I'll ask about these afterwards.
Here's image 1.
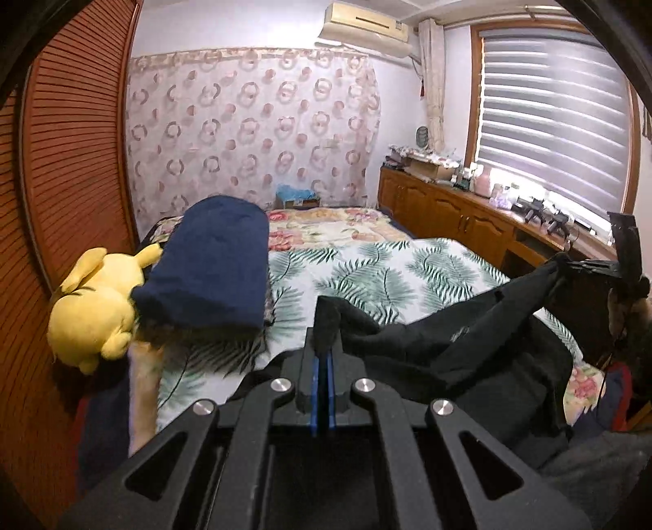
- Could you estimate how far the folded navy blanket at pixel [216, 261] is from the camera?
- 0.31 m
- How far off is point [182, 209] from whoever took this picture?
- 1.86 m
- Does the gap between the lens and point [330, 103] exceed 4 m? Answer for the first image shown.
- no
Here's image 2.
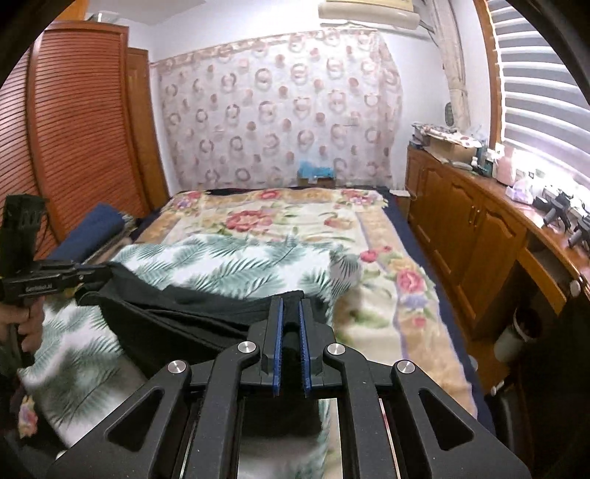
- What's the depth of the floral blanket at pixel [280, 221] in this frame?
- 1.15 m
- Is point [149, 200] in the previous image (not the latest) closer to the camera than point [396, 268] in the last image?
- no
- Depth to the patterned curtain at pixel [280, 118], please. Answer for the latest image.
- 1.80 m
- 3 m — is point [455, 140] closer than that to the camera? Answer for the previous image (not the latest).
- yes
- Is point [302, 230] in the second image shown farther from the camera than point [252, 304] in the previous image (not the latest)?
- yes
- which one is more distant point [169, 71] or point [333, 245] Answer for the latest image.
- point [169, 71]
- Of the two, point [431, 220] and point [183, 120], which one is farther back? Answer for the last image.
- point [183, 120]
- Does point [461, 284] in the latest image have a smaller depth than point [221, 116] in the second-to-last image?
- yes
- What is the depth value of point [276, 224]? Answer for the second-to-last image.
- 1.39 m
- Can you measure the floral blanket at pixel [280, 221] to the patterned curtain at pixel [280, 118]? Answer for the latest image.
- 1.20 m
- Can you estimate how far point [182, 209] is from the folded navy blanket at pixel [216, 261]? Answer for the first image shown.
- 1.96 m
